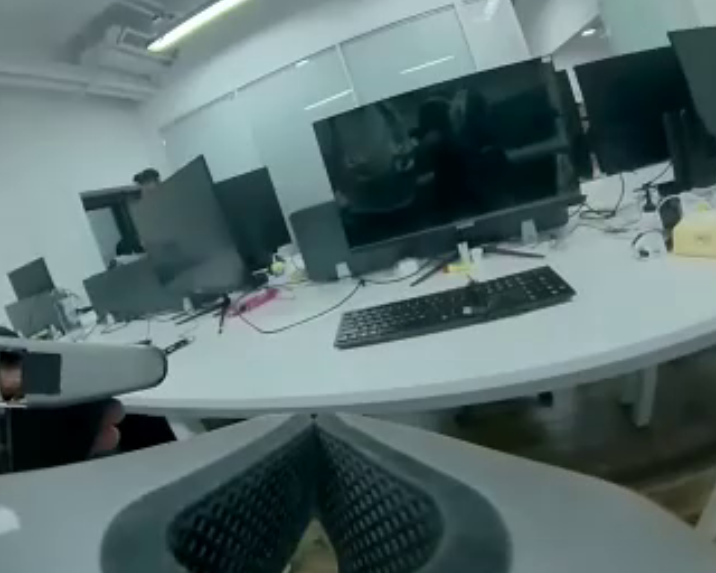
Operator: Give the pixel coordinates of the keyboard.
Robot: (457, 303)
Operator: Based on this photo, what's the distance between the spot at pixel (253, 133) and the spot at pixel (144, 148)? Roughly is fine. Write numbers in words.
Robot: Five feet
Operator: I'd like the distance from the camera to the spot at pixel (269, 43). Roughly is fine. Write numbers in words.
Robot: Ten feet
